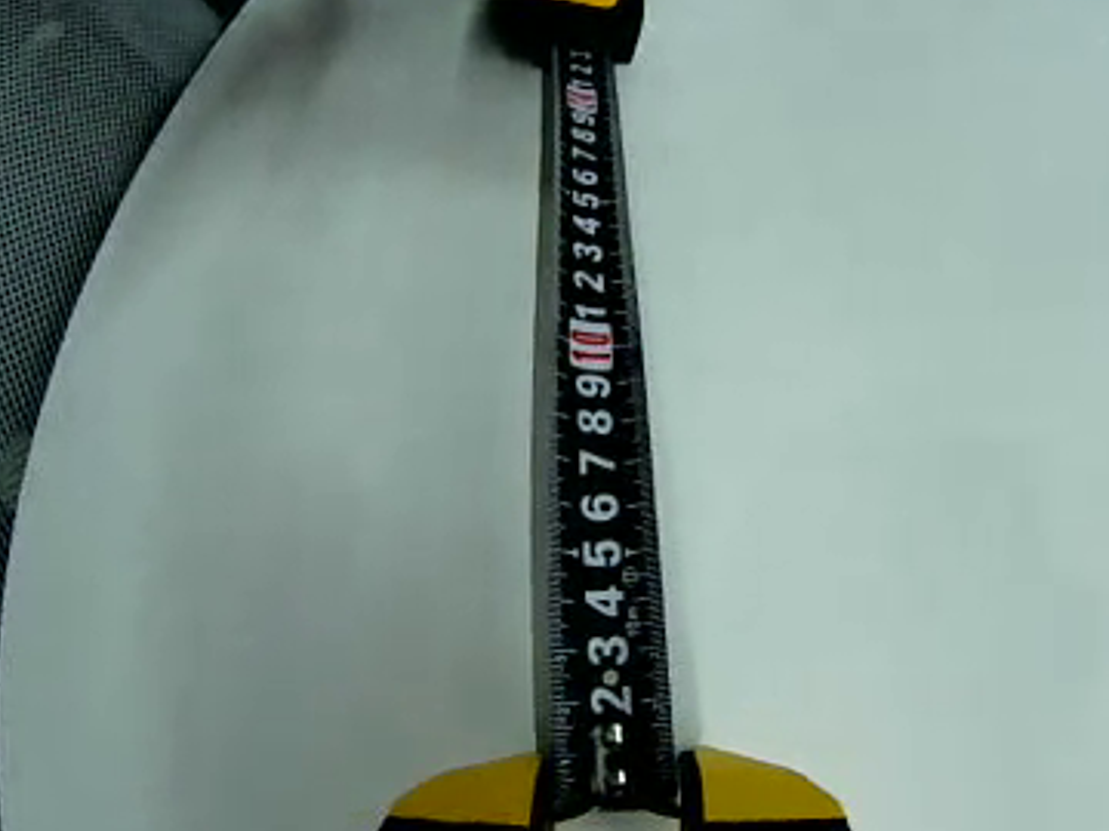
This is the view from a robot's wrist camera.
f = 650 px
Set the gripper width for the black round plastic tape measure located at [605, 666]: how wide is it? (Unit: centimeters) 2.1 centimeters
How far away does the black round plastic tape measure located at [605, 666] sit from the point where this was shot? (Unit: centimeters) 11.2 centimeters
